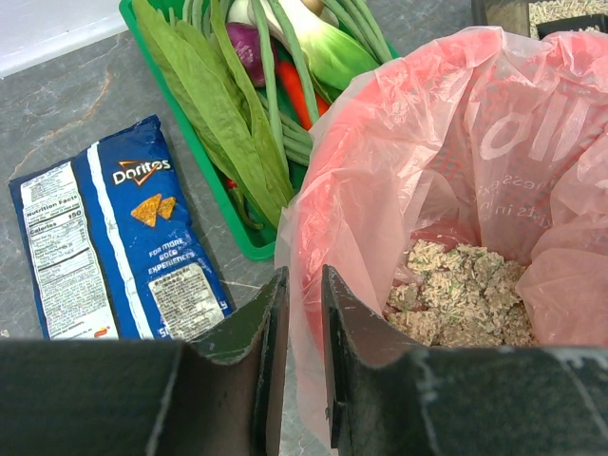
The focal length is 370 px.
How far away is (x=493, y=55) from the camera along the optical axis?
204 millimetres

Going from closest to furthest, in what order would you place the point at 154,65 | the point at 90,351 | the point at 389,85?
the point at 90,351 → the point at 389,85 → the point at 154,65

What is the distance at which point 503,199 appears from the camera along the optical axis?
0.301m

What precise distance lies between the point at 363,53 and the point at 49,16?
405mm

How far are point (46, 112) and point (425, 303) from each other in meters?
0.501

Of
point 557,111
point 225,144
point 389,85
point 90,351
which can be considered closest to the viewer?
point 90,351

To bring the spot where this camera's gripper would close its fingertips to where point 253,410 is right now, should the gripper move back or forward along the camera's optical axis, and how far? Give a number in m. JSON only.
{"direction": "back", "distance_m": 0.090}

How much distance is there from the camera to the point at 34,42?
1.590 ft

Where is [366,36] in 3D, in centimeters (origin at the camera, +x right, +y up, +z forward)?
(6.0, 20.5, 39.5)

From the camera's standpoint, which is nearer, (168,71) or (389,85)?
(389,85)

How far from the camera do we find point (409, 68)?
19.8 centimetres

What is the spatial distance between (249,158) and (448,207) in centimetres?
19.2

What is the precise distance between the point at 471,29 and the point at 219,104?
0.730 feet

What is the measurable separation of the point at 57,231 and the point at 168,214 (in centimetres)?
12.1

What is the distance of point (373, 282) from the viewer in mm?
256

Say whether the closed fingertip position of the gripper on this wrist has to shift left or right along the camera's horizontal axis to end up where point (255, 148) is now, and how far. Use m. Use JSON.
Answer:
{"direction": "left", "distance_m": 0.049}

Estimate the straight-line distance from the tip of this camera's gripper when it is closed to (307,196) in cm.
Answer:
4.1

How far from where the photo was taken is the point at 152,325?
33.8 cm

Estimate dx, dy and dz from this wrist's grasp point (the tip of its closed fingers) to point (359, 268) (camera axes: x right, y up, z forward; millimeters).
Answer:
(31, -3, 62)

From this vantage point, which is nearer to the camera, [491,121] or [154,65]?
[491,121]

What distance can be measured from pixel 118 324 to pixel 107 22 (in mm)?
418

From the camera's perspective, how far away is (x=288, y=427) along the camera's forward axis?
337 mm

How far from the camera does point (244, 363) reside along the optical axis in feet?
0.145

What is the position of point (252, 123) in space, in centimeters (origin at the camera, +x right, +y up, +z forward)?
(-5.4, 9.9, 35.0)

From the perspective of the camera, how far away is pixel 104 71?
18.84 inches

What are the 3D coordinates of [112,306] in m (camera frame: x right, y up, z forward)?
(-0.185, -0.073, 0.347)

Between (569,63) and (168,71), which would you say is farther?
(168,71)
